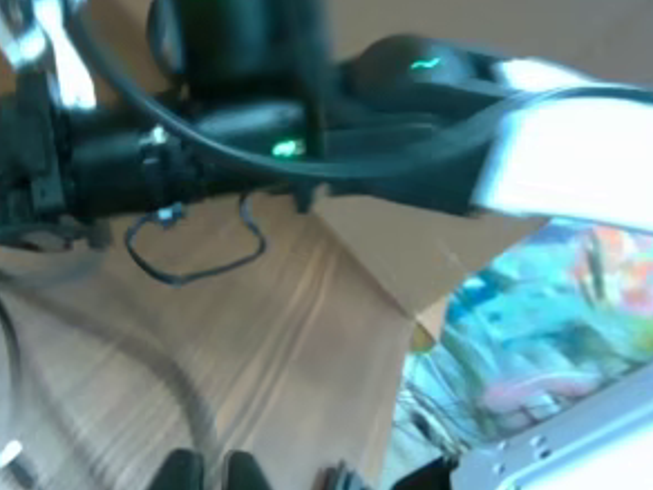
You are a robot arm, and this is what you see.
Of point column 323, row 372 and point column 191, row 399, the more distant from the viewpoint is point column 323, row 372.
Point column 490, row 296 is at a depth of 264.3 centimeters.
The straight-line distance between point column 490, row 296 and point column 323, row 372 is 195.5 centimeters.
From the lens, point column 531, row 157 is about 32.3 centimeters away.
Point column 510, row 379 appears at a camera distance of 271.7 centimeters.
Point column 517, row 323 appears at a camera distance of 265.1 centimeters.
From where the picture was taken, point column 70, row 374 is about 50.4 centimeters away.
